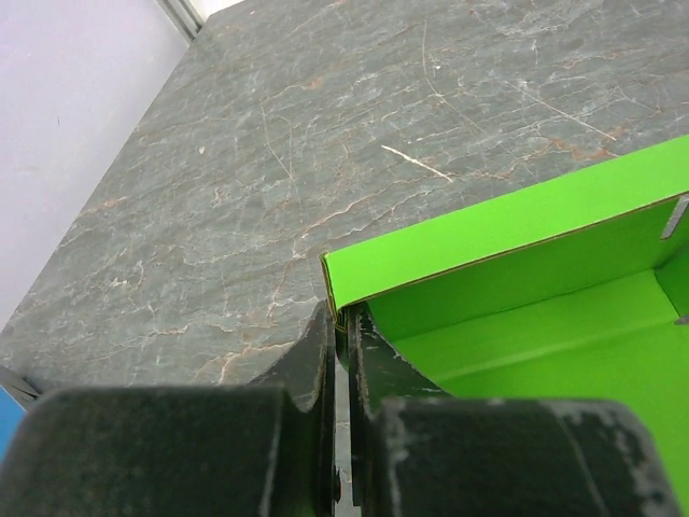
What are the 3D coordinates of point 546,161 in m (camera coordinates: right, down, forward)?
(0.111, -0.056, 0.238)

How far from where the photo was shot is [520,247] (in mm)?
114

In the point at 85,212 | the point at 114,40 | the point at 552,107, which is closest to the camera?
the point at 552,107

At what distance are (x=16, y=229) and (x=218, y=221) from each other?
0.276 m

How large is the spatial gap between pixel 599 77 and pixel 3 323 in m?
0.539

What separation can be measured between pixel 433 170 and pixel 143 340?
22.9cm

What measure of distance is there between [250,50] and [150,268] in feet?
1.004

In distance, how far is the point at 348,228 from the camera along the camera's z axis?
0.272 m

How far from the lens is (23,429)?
0.033 metres

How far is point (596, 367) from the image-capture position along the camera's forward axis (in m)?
0.169

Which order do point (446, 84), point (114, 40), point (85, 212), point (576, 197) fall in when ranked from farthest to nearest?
point (114, 40) > point (85, 212) > point (446, 84) > point (576, 197)

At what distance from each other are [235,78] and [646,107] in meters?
0.400

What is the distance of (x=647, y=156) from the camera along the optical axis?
117 millimetres

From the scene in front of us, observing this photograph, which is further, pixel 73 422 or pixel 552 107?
pixel 552 107

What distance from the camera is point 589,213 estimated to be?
0.112m

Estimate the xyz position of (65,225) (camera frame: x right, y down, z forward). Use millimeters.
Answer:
(-325, -38, 475)

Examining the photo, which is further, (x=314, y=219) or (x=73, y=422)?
(x=314, y=219)

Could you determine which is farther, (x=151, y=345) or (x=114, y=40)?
(x=114, y=40)

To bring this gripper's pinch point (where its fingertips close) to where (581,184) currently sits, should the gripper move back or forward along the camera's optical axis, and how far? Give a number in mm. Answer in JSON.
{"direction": "back", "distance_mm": 32}

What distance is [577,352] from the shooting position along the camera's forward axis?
0.573ft

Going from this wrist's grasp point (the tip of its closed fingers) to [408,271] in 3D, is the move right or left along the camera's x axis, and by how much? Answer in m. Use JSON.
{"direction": "right", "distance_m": 0.019}

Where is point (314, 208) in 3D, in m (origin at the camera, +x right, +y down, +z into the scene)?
(-0.025, -0.036, 0.296)

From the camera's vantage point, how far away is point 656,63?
24.4cm

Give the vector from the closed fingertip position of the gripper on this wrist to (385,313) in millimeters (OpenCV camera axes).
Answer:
(16, 2, 16)

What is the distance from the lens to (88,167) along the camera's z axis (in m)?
0.510

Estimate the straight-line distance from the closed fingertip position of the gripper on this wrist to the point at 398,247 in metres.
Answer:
0.038

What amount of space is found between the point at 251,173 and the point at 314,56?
15.7cm
